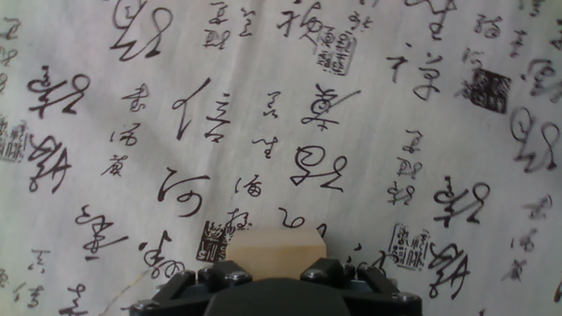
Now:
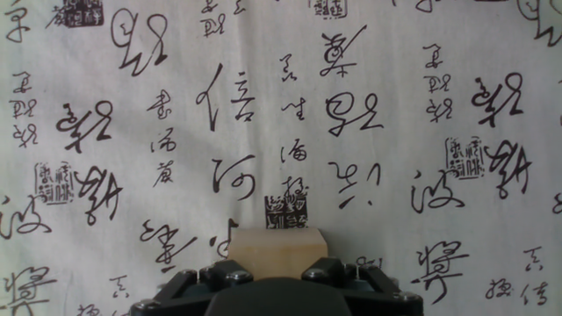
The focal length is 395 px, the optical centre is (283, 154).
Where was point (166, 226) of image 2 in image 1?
[102, 217]
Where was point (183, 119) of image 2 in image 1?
[154, 119]
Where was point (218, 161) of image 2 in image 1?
[172, 171]
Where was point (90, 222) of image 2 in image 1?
[31, 188]
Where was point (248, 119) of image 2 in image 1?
[215, 140]
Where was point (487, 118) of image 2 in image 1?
[443, 218]
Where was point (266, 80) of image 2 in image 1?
[247, 109]
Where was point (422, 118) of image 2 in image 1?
[381, 196]
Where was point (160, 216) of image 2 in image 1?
[99, 205]
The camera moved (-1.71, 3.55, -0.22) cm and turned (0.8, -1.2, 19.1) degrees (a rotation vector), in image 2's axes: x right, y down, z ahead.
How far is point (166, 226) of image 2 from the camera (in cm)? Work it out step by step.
Same point in image 1: (102, 217)
Lens distortion: small
With the camera's turn undone = (102, 217) rotated by (-0.8, 1.2, -19.1) degrees = (142, 276)
Disparity in y = 276 - 226 = 50 px
Pixels from centre = 276 - 154 = 122 px
Depth = (focal length * move down - pixels from centre * move ahead) / disparity = (395 * 3.55 - 122 * (-0.22)) / 50 = (1402.25 - (-26.84)) / 50 = 1429.09 / 50 = 28.6 cm
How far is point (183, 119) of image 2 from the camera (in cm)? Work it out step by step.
Same point in image 1: (154, 119)
Lens distortion: small
With the camera's turn undone = (154, 119) rotated by (-0.8, 1.2, -19.1) degrees = (160, 167)
Disparity in y = 167 - 119 = 48 px
Pixels from centre = 167 - 154 = 13 px
Depth = (focal length * move down - pixels from centre * move ahead) / disparity = (395 * 3.55 - 13 * (-0.22)) / 48 = (1402.25 - (-2.86)) / 48 = 1405.11 / 48 = 29.3 cm
